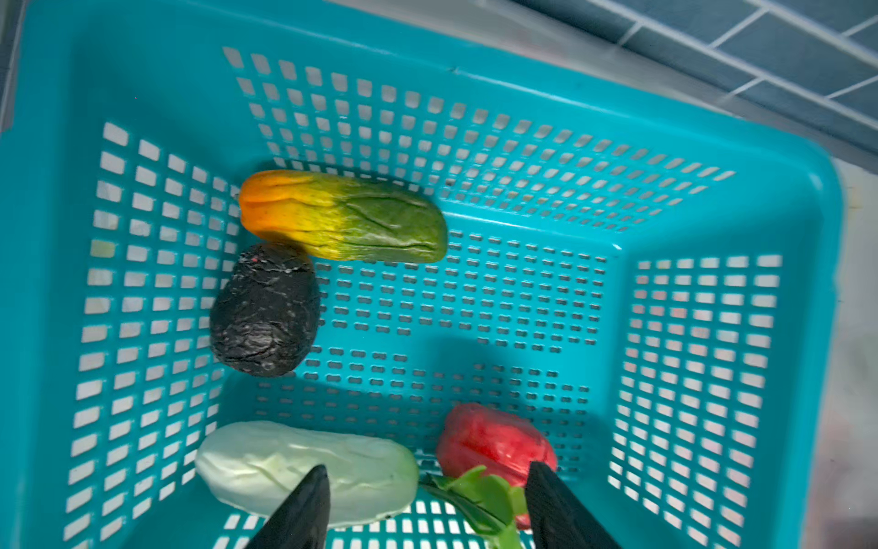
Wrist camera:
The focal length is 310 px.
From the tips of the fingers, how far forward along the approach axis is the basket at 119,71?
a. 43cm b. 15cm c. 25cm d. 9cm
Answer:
d.
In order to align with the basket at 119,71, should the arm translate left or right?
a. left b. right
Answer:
a.
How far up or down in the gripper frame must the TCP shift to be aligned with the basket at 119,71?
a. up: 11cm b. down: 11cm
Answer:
a.
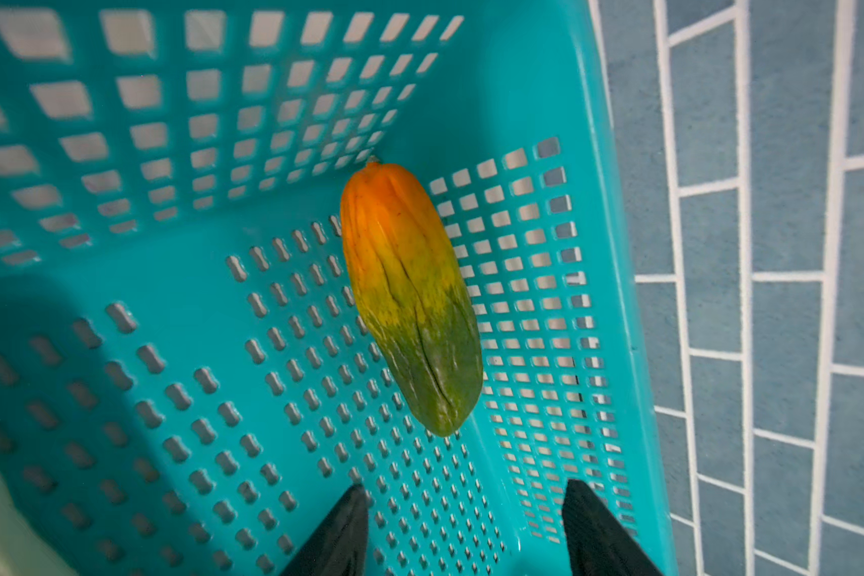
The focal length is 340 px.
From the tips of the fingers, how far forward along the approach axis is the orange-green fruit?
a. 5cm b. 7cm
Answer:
b.
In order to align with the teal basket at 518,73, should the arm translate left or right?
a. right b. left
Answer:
a.
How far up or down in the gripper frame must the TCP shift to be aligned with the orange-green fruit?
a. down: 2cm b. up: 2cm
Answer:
b.
